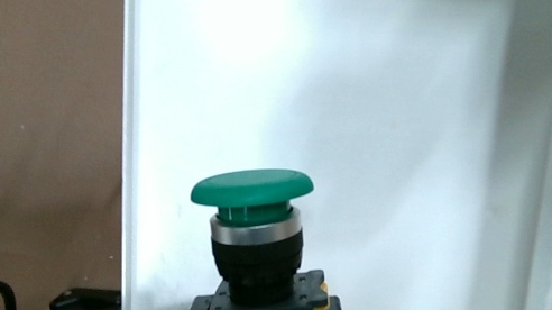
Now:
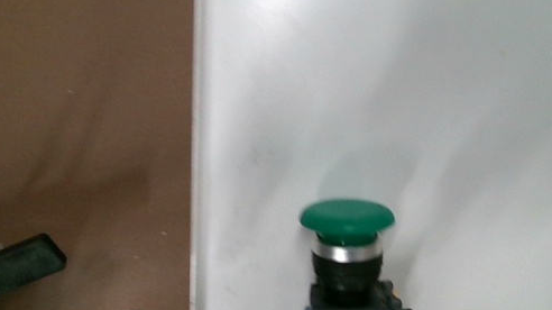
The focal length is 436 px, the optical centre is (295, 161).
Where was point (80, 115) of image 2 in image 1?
[30, 149]
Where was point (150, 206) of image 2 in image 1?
[96, 233]
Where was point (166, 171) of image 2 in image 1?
[111, 202]
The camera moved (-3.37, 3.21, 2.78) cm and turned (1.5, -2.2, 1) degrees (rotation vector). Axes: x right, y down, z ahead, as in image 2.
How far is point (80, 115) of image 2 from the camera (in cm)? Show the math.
Same point in image 1: (30, 149)
Lens distortion: small
With the camera's turn undone = (30, 149) rotated by (-1.5, 2.2, -1) degrees = (52, 165)
Parallax in y = 165 - 115 = 50 px
Pixels from centre = 165 - 161 = 4 px
Depth = (focal length * move down - pixels from centre * move ahead) / parallax = (436 * 3.21 - 4 * 2.78) / 50 = (1399.56 - 11.12) / 50 = 1388.44 / 50 = 27.8 cm
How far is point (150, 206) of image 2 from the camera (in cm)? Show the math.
Same point in image 1: (96, 233)
Lens distortion: small
With the camera's turn undone = (96, 233) rotated by (-1.5, 2.2, -1) degrees = (116, 247)
Parallax in y = 247 - 206 = 41 px
Pixels from centre = 247 - 161 = 86 px
Depth = (focal length * move down - pixels from centre * move ahead) / parallax = (436 * 3.21 - 86 * 2.78) / 41 = (1399.56 - 239.08) / 41 = 1160.48 / 41 = 28.3 cm
